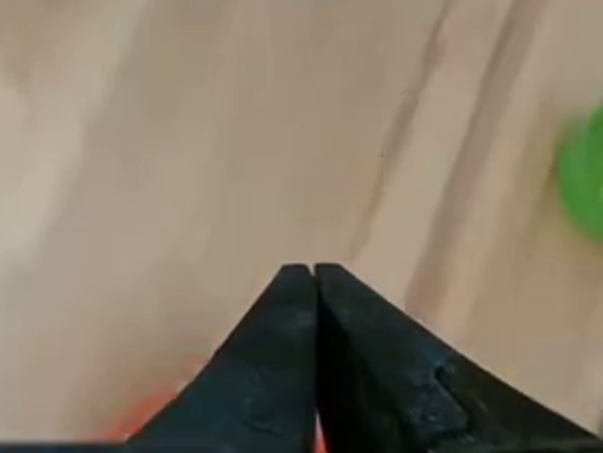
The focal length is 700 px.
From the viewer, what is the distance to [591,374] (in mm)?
515

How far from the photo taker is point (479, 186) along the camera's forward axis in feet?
1.664

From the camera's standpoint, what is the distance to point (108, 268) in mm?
433

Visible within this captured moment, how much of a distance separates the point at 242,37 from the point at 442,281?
217mm

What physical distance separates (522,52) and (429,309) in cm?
20.7

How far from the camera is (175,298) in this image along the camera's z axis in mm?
442

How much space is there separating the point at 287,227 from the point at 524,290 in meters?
0.177

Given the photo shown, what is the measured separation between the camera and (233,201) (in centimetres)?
45.8

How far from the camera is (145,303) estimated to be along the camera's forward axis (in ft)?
1.434

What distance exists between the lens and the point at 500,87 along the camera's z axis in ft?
1.709

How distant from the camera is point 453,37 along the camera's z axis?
51.5 cm

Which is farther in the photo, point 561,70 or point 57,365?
point 561,70

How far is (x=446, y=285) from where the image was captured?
0.492 metres

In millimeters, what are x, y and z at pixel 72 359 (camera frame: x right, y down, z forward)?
(-140, 80, 422)

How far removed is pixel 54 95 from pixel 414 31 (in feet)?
0.848

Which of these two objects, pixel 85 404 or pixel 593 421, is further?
pixel 593 421

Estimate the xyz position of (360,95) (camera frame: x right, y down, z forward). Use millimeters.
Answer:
(41, -92, 491)

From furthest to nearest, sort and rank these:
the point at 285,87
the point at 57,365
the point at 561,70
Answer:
the point at 561,70 → the point at 285,87 → the point at 57,365

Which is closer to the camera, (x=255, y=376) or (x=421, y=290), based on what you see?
(x=255, y=376)

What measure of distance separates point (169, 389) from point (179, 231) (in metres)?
0.098

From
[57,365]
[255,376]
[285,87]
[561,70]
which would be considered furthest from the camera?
[561,70]

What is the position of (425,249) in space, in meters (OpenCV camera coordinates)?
(0.084, 0.015, 0.491)

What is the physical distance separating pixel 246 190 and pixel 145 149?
71mm
